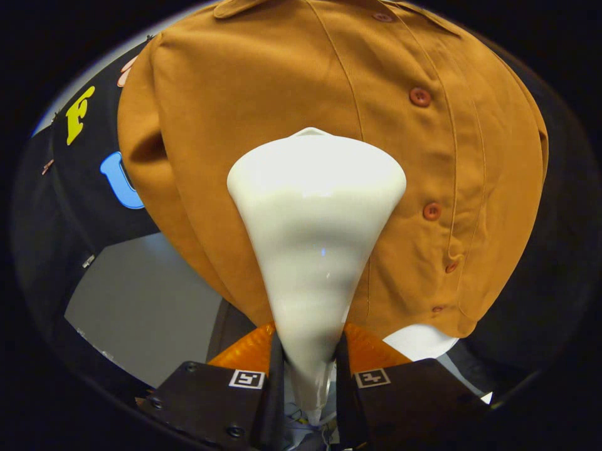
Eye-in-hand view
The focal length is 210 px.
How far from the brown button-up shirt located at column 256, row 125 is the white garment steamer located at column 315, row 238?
3.4 in.
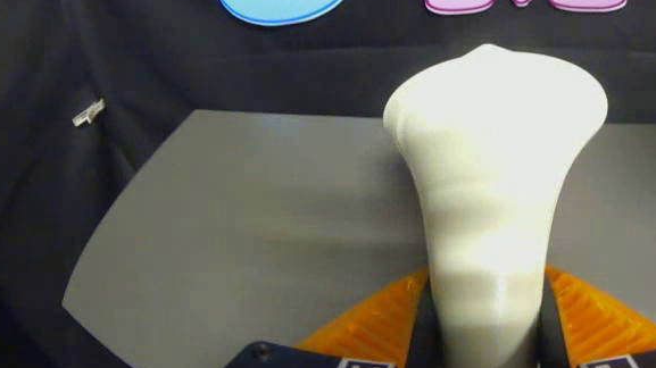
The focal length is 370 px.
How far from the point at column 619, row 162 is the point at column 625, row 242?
3.1 in.
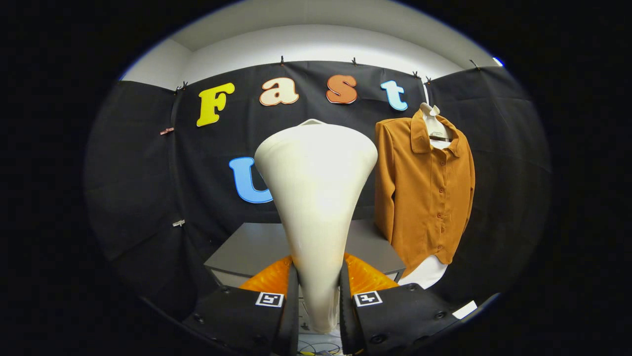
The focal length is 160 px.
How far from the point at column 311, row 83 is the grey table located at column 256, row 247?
41.4 in.
